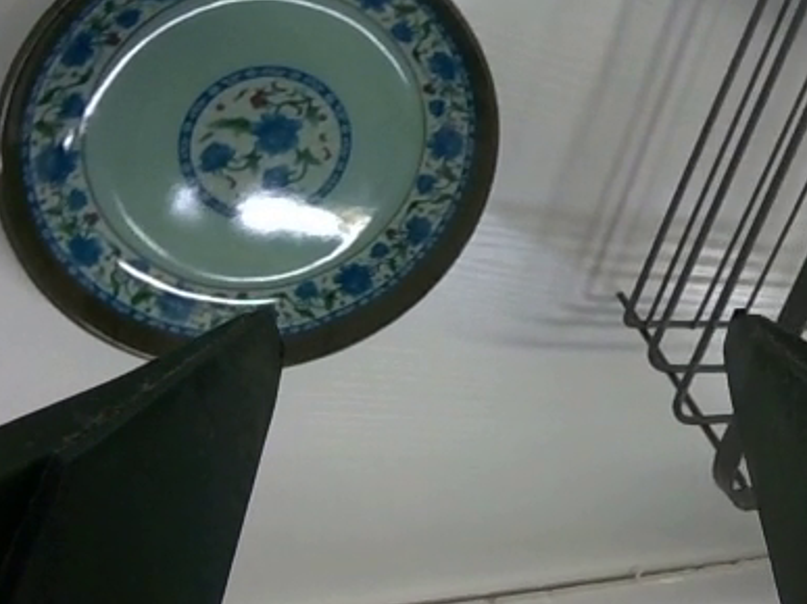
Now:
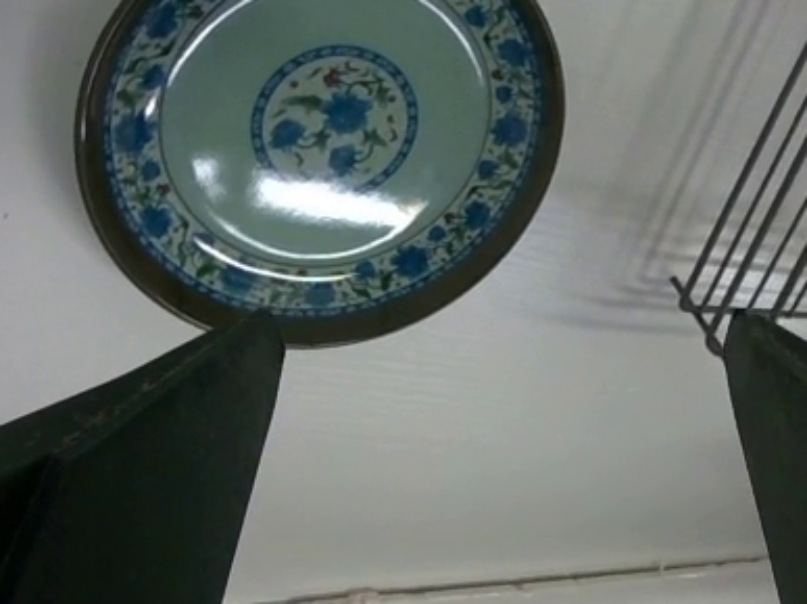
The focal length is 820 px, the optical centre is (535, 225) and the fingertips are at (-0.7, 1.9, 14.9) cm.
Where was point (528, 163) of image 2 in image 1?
[466, 176]
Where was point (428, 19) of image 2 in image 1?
[352, 37]
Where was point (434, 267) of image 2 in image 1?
[378, 284]
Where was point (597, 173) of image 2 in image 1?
[535, 195]
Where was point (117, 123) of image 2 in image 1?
[37, 154]
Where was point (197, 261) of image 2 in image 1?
[131, 289]
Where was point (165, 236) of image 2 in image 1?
[96, 265]
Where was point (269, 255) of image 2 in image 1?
[207, 280]
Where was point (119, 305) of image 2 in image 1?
[53, 338]
